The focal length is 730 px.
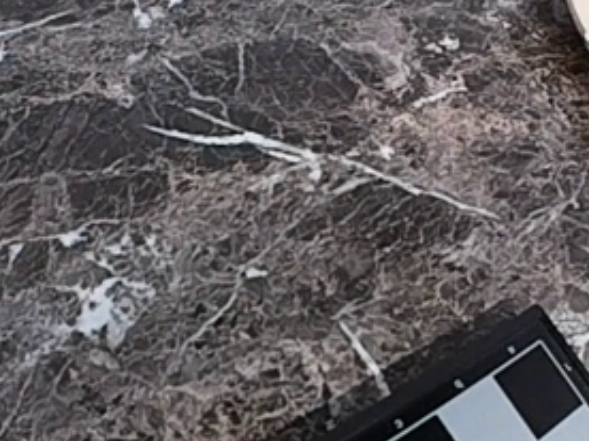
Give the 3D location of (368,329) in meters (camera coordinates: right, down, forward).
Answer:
(0.030, 0.044, 0.293)

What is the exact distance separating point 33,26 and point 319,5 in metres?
0.159

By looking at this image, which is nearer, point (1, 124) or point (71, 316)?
point (71, 316)

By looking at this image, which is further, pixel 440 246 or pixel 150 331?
pixel 440 246

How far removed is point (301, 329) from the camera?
0.286 m

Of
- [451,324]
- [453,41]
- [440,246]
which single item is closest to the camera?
[451,324]

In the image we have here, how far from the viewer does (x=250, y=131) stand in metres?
0.338

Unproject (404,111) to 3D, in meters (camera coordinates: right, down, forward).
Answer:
(0.056, -0.056, 0.374)

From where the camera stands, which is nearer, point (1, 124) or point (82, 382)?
point (82, 382)

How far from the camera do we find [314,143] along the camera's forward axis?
0.344 m

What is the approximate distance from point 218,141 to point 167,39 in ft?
0.234

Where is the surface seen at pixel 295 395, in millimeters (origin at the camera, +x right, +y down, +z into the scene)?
(0, 65, 269)

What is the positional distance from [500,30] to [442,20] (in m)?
0.042

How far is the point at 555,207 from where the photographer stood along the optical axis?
36.4cm

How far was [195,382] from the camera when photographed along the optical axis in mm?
262

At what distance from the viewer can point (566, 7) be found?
0.487 metres

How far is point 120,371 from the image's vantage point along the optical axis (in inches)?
10.10

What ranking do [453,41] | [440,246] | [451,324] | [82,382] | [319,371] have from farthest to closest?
[453,41], [440,246], [451,324], [319,371], [82,382]

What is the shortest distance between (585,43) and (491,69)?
0.336 ft

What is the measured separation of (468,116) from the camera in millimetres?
385

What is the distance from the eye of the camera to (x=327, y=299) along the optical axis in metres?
0.297

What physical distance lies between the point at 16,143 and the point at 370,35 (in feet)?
0.669

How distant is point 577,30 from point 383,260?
26.8 cm
